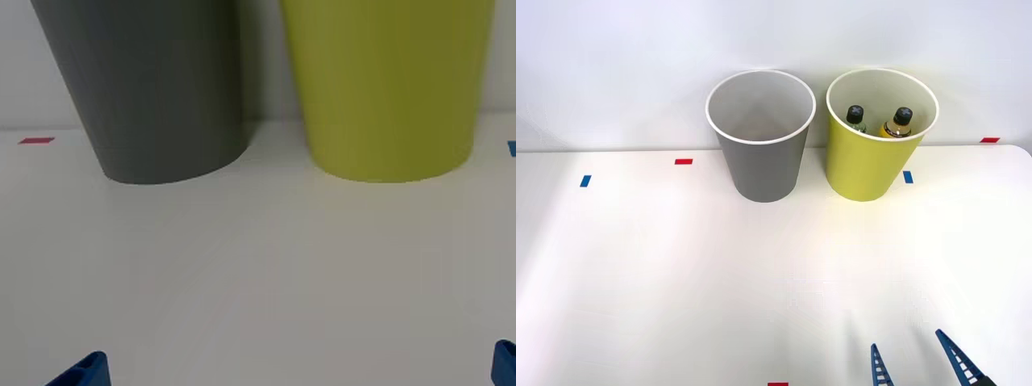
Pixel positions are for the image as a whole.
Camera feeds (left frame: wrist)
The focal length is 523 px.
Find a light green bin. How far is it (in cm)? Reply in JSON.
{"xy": [390, 24], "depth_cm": 38.1}
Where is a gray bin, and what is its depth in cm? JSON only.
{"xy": [152, 37], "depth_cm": 42.1}
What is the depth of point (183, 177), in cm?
50.1
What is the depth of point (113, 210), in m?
0.461
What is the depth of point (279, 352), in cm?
28.9
